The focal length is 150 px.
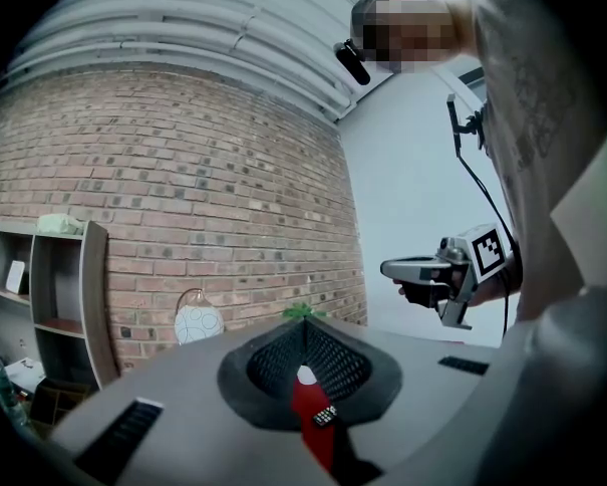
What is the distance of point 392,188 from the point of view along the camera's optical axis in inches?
38.61

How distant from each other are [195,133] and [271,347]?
92.4 cm

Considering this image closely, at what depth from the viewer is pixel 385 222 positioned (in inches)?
39.88

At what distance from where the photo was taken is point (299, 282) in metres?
0.752

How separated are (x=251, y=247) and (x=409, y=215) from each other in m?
0.994

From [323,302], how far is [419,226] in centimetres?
77.5

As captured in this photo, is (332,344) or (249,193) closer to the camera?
(332,344)

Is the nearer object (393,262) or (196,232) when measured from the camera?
(393,262)

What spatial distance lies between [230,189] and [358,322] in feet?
3.751

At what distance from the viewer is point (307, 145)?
1012 mm

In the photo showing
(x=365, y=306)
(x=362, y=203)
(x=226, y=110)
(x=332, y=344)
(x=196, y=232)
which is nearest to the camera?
(x=332, y=344)

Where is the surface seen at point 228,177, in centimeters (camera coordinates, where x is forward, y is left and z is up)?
(62.5, 35.1, 30.7)

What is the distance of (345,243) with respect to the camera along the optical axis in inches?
40.51

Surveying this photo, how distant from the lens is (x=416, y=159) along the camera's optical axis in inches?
32.92

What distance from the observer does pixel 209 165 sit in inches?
22.68

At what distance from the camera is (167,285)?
0.417m

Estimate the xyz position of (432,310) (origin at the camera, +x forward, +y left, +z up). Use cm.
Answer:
(71.7, -79.1, -41.7)
